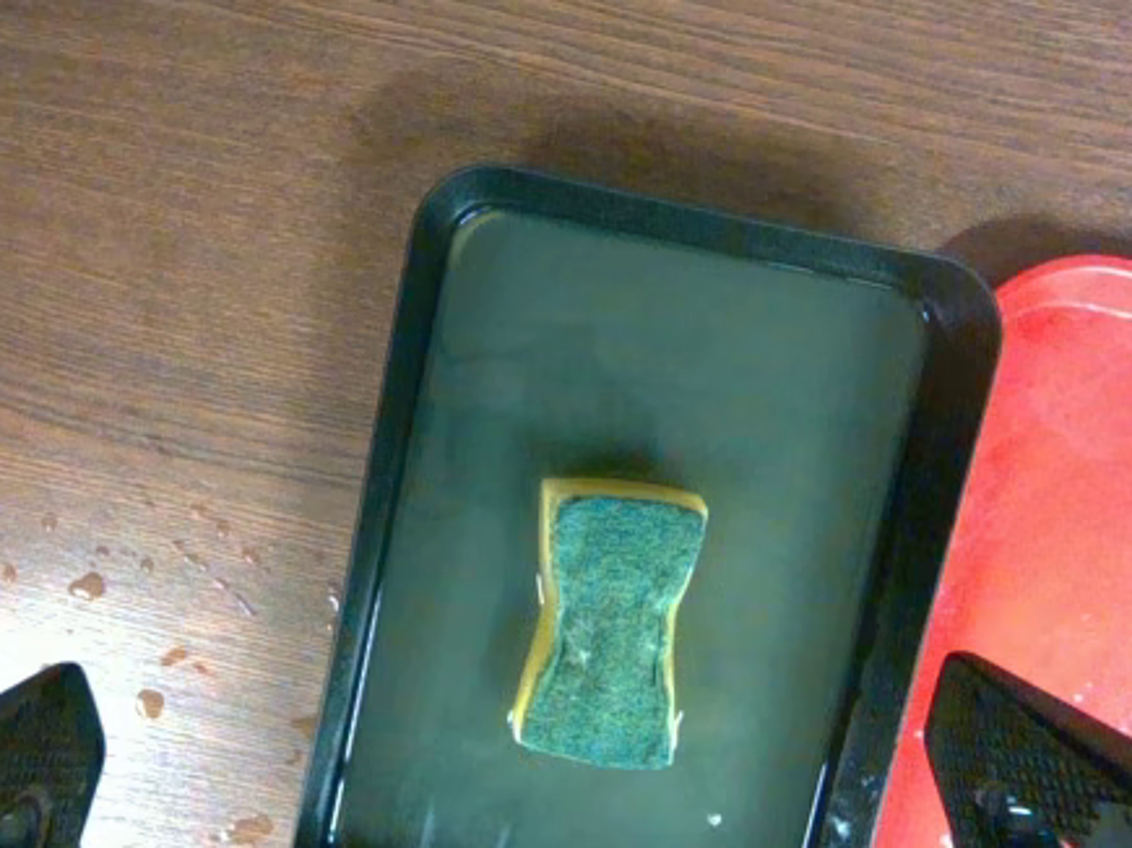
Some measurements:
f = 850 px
Query: From the tray located at <641, 339> to the sponge located at <597, 716>: what is the 3D move in camera-relative left/right, up/down and forward/back? Measure in centimeters. Roughly is fine. Count right and up and forward as positive. Return JSON.
Result: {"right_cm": -2, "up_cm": -13, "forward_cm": -2}
Query: width of the sponge less than 2.5 centimeters? Return JSON.
Result: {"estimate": false}
